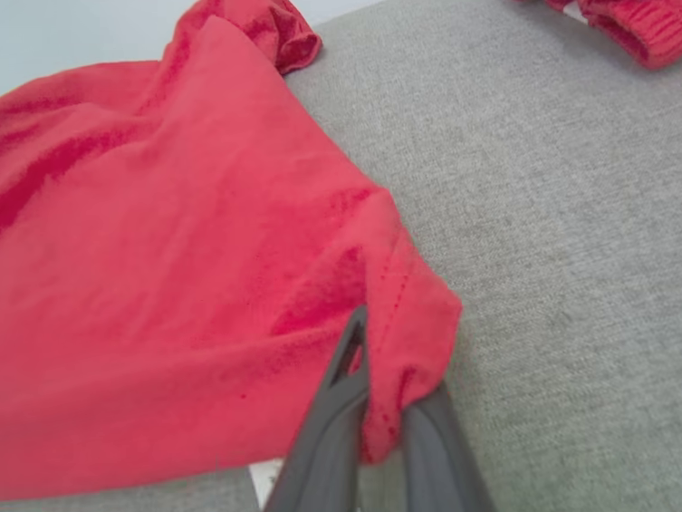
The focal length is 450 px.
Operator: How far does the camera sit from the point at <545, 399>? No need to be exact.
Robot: 10 cm
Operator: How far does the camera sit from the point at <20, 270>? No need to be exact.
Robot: 20 cm
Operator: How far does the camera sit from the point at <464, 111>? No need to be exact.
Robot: 18 cm
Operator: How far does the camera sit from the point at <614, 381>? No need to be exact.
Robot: 10 cm
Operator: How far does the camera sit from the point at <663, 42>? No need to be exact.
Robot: 14 cm
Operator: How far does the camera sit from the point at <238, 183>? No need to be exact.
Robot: 16 cm
